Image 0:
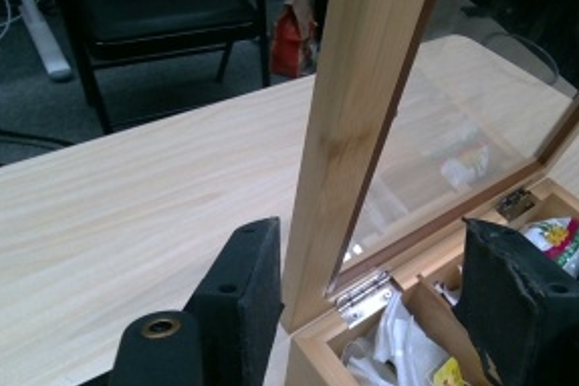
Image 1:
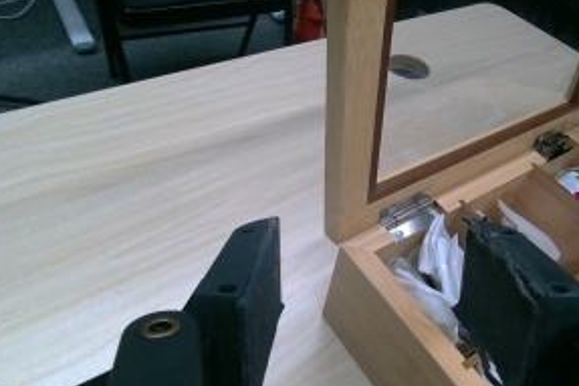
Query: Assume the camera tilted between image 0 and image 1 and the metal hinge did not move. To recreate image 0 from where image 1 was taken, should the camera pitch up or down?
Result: Up
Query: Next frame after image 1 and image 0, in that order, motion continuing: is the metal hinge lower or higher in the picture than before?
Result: Lower
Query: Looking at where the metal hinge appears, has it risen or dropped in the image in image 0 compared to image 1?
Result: Dropped
